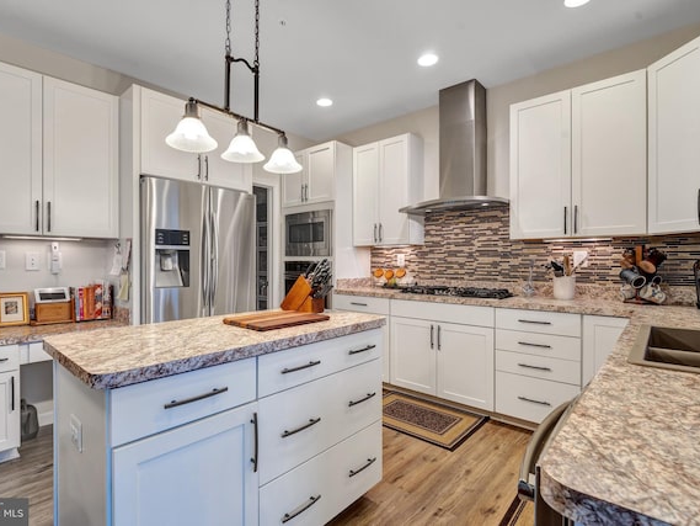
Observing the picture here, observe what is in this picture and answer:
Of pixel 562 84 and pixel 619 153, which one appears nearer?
pixel 619 153

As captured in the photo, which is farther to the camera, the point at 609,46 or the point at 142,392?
the point at 609,46

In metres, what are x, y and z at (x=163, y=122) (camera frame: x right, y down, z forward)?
(-1.48, -1.11, 2.86)

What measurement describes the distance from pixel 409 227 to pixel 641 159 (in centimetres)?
183

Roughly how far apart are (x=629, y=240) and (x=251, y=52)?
311 cm

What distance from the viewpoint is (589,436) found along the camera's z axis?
0.61 meters

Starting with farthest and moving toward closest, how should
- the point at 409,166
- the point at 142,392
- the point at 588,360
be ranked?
the point at 409,166
the point at 588,360
the point at 142,392

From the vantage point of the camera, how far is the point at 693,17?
2.44 m

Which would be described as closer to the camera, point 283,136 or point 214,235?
point 283,136

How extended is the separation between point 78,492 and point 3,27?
2.98 metres

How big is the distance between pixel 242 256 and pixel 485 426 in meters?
2.41

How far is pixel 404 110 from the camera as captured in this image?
389 centimetres

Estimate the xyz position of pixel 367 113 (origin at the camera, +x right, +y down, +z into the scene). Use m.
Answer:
(0.18, -1.60, 3.98)

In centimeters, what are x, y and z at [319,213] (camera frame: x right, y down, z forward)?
(-34, -54, 401)

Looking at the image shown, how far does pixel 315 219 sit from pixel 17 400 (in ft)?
9.16

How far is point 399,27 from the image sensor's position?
97.2 inches

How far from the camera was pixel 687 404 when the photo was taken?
77 cm

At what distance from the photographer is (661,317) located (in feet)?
6.39

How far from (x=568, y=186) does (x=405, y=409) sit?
2.11 meters

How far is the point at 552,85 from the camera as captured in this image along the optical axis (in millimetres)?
3089

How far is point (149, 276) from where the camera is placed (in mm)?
2720

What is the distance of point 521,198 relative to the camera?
9.82 feet

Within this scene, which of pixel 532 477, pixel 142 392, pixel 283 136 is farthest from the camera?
pixel 283 136
